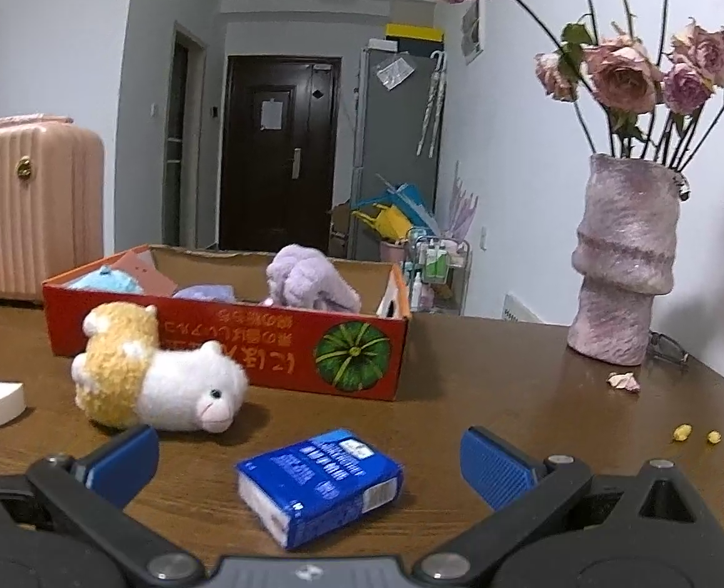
More than 0.3 metres between the camera and the spot at x=499, y=404?
a. No
b. Yes
b
what is distance of the spot at x=362, y=210 to the camera
a. 2.875 metres
b. 5.881 metres
a
Using depth, how far is the spot at x=295, y=251 from the spot at x=255, y=34?
a. 2.647 metres
b. 4.756 metres
b
What is the Euclidean distance between the spot at x=499, y=404 and the spot at x=482, y=224?
a. 1.619 metres
b. 2.666 metres
a
Figure out whether the spot at x=61, y=391 or the spot at x=255, y=34 is nearer the camera.
a. the spot at x=61, y=391
b. the spot at x=255, y=34
a
i need the depth for the spot at x=602, y=338
a. 1.643 metres
b. 0.500 metres
c. 2.977 metres
d. 0.907 metres
b
distance camera the spot at x=295, y=251
a. 0.387 metres
b. 0.192 metres
c. 0.047 metres
d. 0.095 metres
a
Range to the spot at x=482, y=224?
a. 1.903 metres
b. 4.011 metres
c. 0.903 metres
a
